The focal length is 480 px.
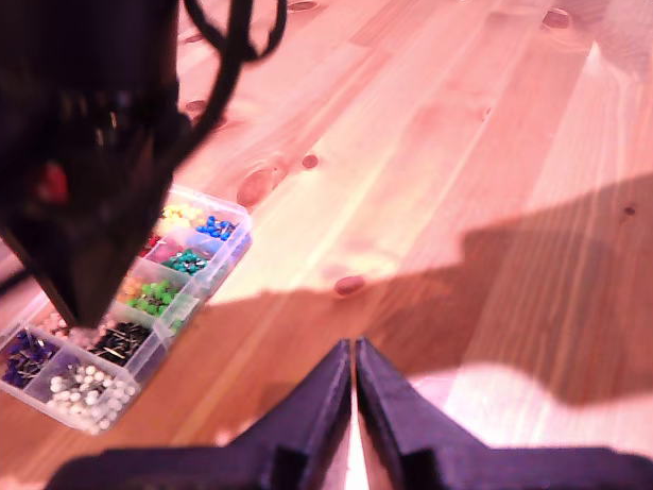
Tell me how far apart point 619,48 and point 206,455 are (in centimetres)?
45.1

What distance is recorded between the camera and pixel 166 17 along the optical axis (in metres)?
0.121

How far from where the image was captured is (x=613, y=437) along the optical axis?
0.188 meters

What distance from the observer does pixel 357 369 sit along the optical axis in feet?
0.368

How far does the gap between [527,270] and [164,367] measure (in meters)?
0.182

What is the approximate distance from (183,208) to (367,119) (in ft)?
0.475

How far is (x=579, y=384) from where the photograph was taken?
0.203 metres

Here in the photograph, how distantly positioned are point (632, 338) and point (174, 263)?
0.220 meters

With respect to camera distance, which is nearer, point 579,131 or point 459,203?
point 459,203

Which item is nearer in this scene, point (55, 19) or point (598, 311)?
point (55, 19)

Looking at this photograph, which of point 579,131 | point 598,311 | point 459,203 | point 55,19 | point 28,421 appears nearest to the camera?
point 55,19

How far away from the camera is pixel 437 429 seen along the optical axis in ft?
0.272

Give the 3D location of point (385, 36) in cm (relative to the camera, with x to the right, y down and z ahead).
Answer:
(5.1, -17.9, 41.5)

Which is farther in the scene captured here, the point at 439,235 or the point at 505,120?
the point at 505,120

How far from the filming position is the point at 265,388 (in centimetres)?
20.9

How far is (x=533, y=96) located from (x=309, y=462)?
0.341 m

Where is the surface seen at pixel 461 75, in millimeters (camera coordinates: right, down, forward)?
(103, -129, 368)

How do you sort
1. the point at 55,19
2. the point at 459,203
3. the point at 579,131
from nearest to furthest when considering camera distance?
the point at 55,19 → the point at 459,203 → the point at 579,131

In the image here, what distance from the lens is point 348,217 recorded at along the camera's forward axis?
27.5cm

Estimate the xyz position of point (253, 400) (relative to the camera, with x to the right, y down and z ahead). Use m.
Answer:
(-0.031, 0.066, 0.205)

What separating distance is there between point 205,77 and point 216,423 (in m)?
0.280

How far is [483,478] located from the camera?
0.052 m

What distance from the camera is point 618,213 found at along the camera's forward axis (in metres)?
0.266
